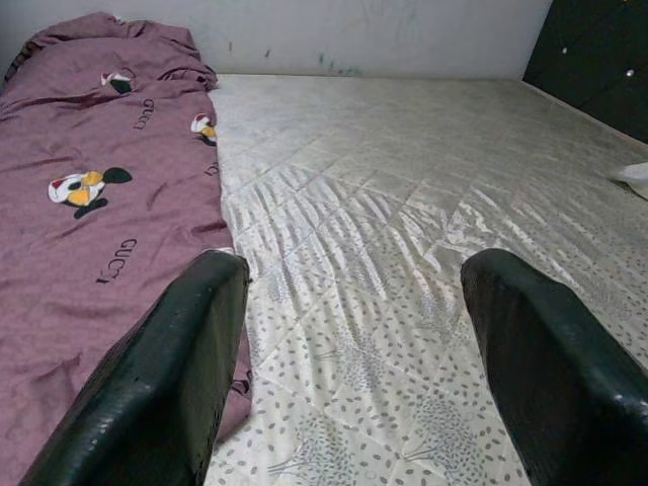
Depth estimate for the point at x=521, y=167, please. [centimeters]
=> 103.2 centimeters.
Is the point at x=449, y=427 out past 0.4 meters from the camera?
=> Yes.
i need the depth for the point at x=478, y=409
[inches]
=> 19.5 inches.
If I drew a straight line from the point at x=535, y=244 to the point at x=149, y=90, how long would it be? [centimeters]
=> 95.6 centimeters.
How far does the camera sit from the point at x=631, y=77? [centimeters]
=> 127.3 centimeters.
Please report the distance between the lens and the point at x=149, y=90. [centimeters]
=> 103.5 centimeters.
